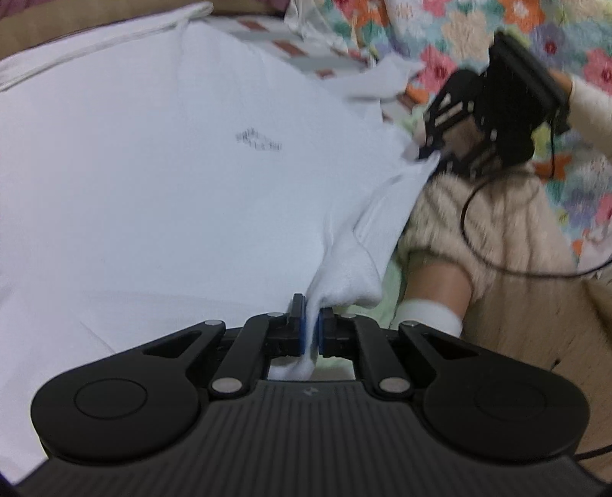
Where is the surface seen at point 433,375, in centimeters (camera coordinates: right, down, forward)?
(3.2, 3.6, 6.3)

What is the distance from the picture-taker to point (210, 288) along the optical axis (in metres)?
0.208

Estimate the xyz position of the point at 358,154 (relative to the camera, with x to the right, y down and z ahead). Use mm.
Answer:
(62, -102, 343)

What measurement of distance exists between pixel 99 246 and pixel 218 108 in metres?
0.227

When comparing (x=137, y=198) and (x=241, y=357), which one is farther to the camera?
(x=137, y=198)

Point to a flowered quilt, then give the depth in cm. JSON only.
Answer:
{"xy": [477, 27], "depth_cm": 56.7}

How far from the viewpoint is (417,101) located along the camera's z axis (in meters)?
0.692

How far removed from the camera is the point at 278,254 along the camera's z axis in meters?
0.239

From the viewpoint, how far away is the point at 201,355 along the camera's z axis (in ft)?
0.241

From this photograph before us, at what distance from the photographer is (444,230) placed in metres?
0.286

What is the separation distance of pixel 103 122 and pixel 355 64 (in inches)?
26.12

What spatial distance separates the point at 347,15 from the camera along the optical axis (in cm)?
67.5

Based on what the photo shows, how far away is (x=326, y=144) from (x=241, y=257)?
0.191 m

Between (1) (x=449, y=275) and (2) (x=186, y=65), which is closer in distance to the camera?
(1) (x=449, y=275)

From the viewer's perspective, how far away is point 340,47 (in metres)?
0.693

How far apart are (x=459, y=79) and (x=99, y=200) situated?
14.44 inches

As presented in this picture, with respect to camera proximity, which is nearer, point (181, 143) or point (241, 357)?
point (241, 357)

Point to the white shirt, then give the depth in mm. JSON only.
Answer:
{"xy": [258, 141], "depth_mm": 313}

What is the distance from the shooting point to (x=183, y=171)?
0.835ft
